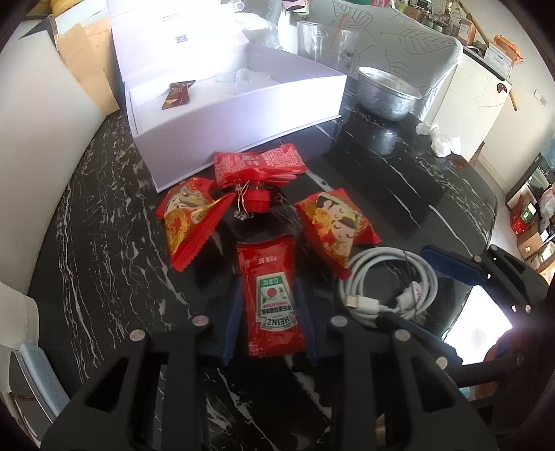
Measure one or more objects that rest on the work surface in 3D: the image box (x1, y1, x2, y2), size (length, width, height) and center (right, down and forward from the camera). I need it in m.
- red ketchup packet: [155, 177, 237, 271], [0.059, 0.048, 0.039], [-0.053, -0.005, 0.130] m
- red ketchup packet: [295, 188, 381, 280], [0.050, 0.047, 0.030], [0.038, 0.004, 0.134] m

